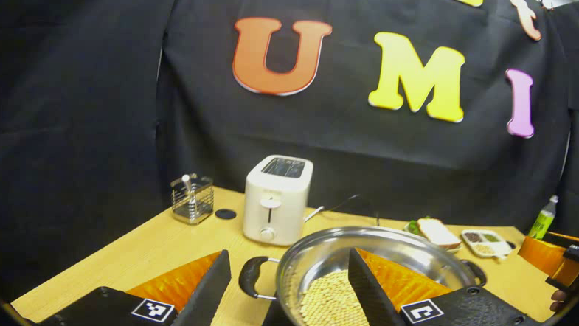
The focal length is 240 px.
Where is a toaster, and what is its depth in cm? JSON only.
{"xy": [279, 182], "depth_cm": 44.2}
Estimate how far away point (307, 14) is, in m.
0.630
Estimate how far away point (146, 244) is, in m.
0.404
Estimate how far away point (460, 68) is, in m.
0.599
